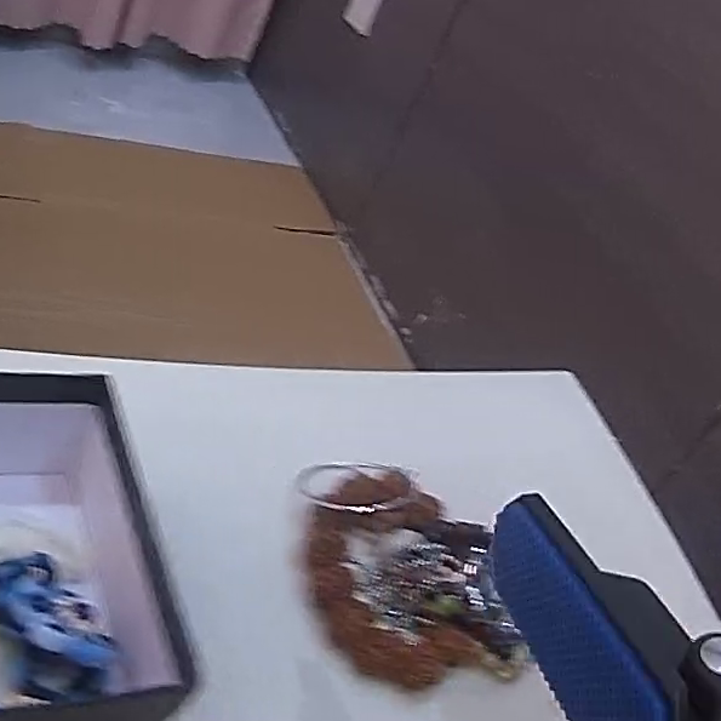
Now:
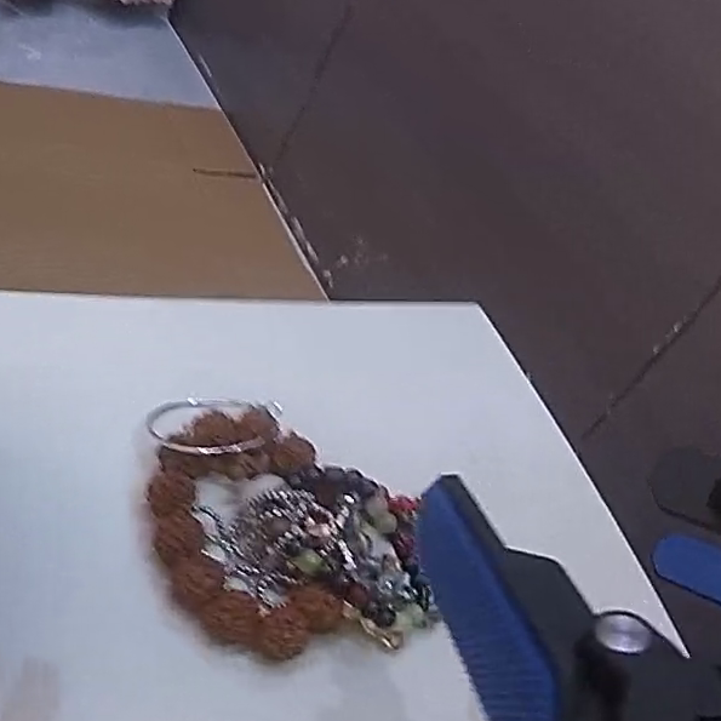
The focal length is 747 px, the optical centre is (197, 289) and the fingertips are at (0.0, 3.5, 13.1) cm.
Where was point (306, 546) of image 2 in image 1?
[441, 591]
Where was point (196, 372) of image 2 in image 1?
[335, 437]
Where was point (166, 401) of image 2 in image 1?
[313, 464]
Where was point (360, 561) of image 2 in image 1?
[486, 604]
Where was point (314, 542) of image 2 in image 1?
[448, 587]
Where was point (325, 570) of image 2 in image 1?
[458, 612]
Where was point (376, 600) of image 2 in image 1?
[499, 637]
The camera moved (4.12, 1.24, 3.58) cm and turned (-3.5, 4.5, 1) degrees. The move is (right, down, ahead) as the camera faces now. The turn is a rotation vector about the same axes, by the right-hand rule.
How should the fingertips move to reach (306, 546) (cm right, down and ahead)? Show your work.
Match in image 1: (441, 591)
Lens distortion: too large to triangulate
Depth ≈ 25.5 cm
Right of the camera ≈ 3.9 cm
Down from the camera ≈ 9.2 cm
From the fingertips = (right, down, depth) − fingertips = (3.9, 9.2, 25.5) − (0.0, 3.5, 13.1) = (3.9, 5.7, 12.4) cm
If I closed now, would that point be between the fingertips? no
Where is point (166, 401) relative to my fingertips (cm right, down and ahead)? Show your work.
Match in image 1: (313, 464)
Lens distortion: small
Without the rotation = (313, 464) rotated by (3.5, -4.5, -1) degrees = (255, 414)
Disparity in x = 255 − 166 = 89 px
Pixels from centre = 255 − 197 = 58 px
Depth = (focal length × move right − pixels from centre × move ahead) ÷ disparity = (747 × 4.12 − 58 × 3.58) ÷ 89 = (3077.64 − 207.64) ÷ 89 = 2870 ÷ 89 = 32.2 cm
Right of the camera = (x − centre x) × depth ÷ focal length = (166 − 197) × 32.2 ÷ 747 = -1.3 cm
Down from the camera = (y − centre y) × depth ÷ focal length = (401 − 289) × 32.2 ÷ 747 = 4.8 cm
From the fingertips = (right, down, depth) − fingertips = (-1.3, 4.8, 32.2) − (0.0, 3.5, 13.1) = (-1.3, 1.3, 19.1) cm
If I closed now, would that point be between the fingertips? no
